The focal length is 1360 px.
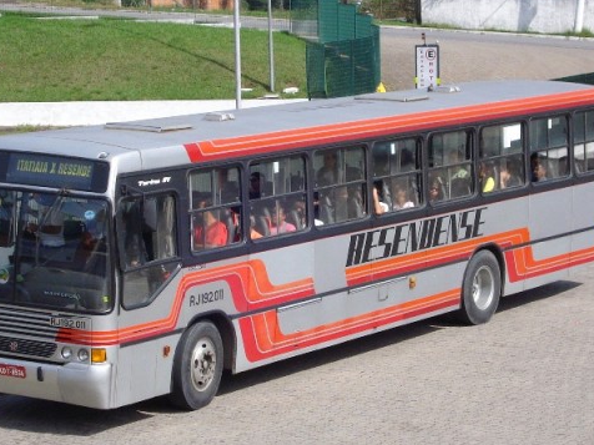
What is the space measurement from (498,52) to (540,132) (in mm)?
33192

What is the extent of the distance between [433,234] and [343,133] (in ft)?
6.82

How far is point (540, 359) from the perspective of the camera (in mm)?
14939

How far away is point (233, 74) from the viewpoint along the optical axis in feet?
134

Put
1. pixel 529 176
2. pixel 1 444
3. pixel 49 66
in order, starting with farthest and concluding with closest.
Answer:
pixel 49 66 → pixel 529 176 → pixel 1 444

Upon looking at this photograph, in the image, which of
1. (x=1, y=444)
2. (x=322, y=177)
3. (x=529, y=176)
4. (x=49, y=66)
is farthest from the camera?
(x=49, y=66)

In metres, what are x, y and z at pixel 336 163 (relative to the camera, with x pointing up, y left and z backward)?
(0.63, -0.42, -14.65)

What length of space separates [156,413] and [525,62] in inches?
1445

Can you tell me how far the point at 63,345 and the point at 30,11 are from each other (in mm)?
40408

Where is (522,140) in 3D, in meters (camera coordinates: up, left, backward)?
(1.05, -2.88, -17.41)

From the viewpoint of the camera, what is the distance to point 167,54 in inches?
1671

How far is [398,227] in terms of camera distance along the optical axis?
15.4m

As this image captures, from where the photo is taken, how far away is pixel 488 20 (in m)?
67.0

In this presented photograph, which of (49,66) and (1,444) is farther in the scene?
(49,66)

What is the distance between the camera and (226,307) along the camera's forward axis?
13.2 m

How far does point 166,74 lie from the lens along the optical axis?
40643 millimetres

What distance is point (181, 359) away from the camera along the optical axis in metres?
12.7

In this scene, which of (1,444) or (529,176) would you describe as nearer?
(1,444)

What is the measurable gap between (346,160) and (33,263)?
4045 mm

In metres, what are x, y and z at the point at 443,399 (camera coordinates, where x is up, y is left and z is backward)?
(-1.72, -1.42, -13.26)

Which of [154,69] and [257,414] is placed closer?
[257,414]

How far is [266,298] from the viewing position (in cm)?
1368

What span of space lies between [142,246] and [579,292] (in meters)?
8.47
